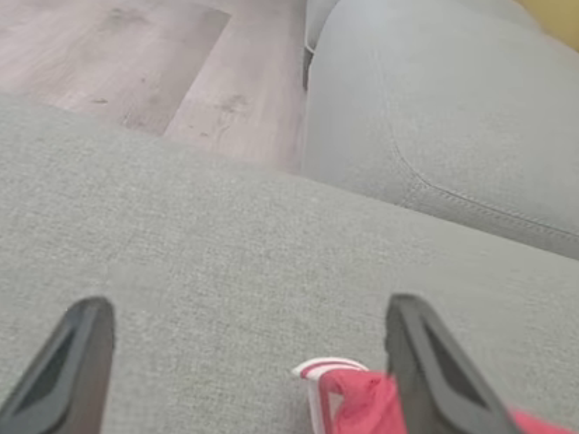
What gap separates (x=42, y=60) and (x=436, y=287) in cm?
133.2

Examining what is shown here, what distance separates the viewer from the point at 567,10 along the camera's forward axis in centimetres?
183.2

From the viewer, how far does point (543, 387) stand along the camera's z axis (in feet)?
1.025

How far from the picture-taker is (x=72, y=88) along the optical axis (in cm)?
140.5

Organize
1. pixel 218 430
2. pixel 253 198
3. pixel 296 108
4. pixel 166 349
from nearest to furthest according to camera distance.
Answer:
pixel 218 430
pixel 166 349
pixel 253 198
pixel 296 108

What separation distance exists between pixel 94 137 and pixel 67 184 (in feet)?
0.252

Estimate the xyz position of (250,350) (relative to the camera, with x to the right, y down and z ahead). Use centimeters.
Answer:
(-1.6, 5.4, 27.3)

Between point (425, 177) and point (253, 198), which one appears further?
point (425, 177)

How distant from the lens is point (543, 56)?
47.66 inches

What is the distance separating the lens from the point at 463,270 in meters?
0.396

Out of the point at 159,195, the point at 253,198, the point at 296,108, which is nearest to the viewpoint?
the point at 159,195

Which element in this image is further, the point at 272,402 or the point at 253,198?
the point at 253,198

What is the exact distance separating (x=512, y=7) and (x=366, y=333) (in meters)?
1.669

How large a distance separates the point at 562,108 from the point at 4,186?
76.1 centimetres

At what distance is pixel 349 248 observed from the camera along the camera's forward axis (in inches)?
14.84

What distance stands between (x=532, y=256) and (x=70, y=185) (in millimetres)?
299

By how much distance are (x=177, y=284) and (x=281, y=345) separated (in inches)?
2.12

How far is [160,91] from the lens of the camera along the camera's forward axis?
1542mm

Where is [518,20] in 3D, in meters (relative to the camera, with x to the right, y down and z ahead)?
(0.515, -0.444, 1.611)

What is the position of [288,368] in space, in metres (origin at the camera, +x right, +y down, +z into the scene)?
(-0.001, 0.061, 0.271)

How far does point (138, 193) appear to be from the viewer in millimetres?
362

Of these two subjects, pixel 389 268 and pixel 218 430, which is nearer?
pixel 218 430

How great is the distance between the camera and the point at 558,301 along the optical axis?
0.398m
